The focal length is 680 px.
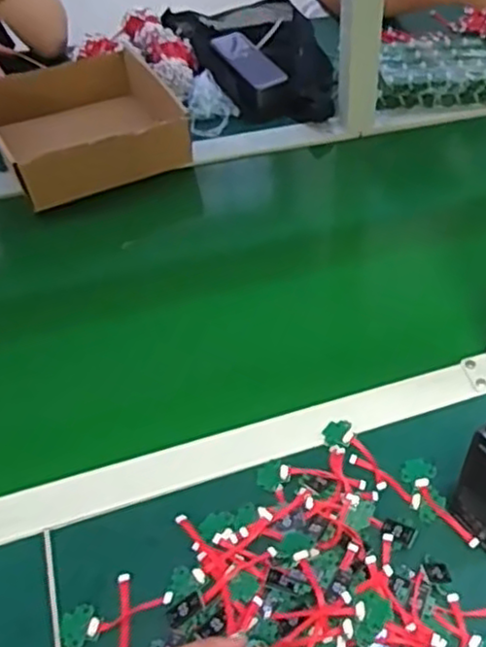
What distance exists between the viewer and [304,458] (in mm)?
595

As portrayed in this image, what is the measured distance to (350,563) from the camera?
20.47 inches

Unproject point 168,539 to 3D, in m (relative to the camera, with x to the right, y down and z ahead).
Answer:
(-0.053, 0.170, 0.561)

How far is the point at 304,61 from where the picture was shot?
0.969 m

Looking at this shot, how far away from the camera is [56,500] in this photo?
594 mm

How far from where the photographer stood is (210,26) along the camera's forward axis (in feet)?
3.433

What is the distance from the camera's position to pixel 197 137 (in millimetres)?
918

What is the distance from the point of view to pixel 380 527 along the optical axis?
541 mm

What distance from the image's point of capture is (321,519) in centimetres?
54.9

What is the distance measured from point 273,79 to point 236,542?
631mm

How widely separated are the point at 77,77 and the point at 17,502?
1.955 feet

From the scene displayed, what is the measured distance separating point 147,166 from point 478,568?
1.964 feet

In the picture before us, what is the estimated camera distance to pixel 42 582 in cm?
55.7

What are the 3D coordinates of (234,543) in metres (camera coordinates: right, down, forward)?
(-0.002, 0.171, 0.544)

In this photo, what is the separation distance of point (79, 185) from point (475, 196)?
0.637m

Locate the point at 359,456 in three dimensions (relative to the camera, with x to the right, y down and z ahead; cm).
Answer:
(10.4, 11.5, 58.6)
